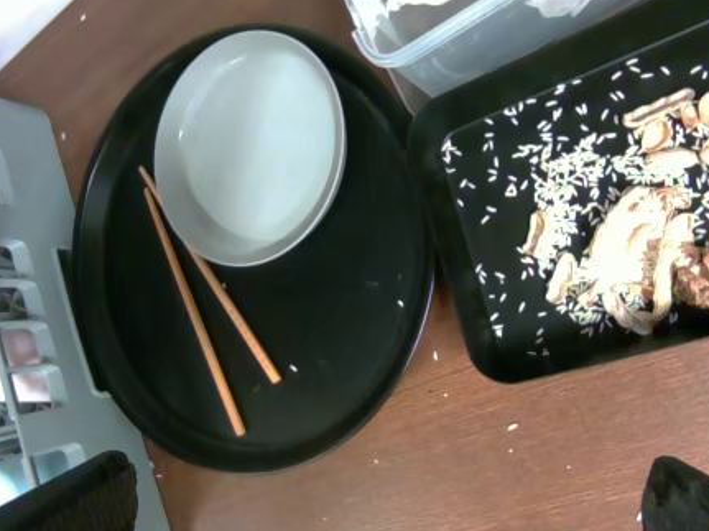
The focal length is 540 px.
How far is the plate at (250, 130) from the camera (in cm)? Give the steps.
Actual size ≈ 18.7 cm
Opposite edges: (250, 32), (250, 263)
Size in pixels = 263 − 32 = 231 px
Depth = focal length × actual size / size in pixels = 540 × 18.7 / 231 = 43.7 cm
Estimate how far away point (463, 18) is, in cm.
28.8
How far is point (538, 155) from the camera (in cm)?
35.3
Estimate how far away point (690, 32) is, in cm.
31.8
